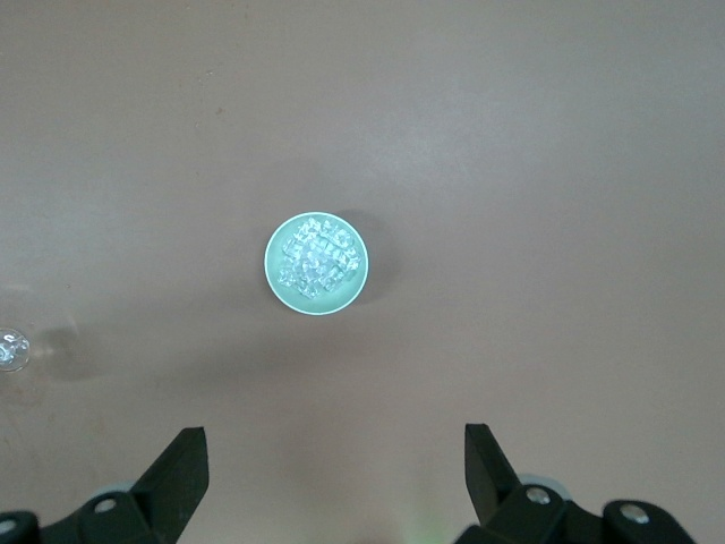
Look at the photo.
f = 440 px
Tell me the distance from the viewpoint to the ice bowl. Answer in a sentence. The ice bowl appears at a camera distance of 0.596 m.
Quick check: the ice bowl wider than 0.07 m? yep
